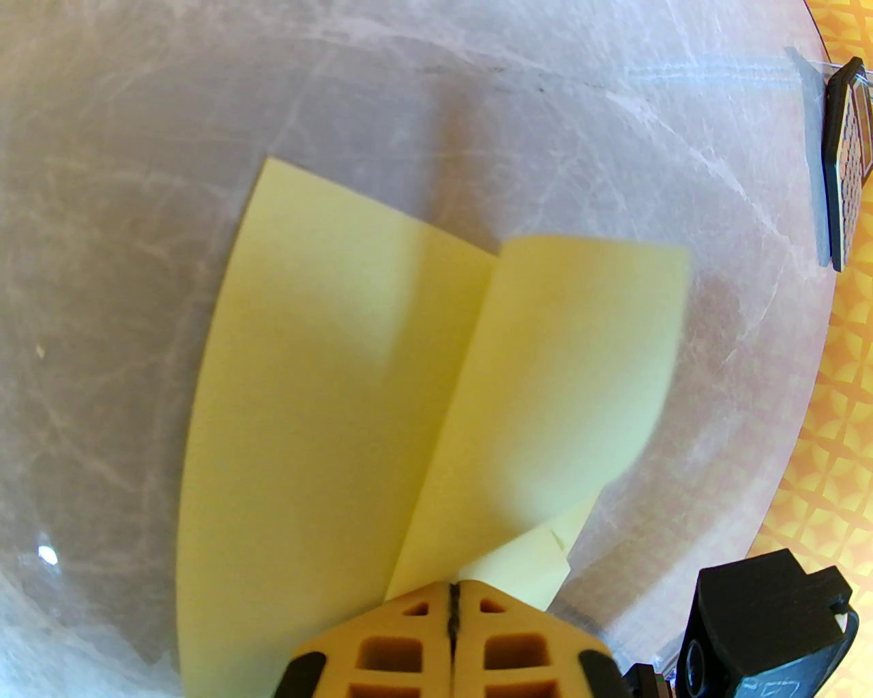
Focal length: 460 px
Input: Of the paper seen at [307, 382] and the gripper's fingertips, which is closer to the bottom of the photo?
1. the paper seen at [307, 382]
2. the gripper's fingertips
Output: 2.
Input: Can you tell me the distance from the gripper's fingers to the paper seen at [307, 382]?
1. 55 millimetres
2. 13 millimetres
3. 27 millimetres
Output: 1.
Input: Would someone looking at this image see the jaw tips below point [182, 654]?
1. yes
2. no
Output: 2.
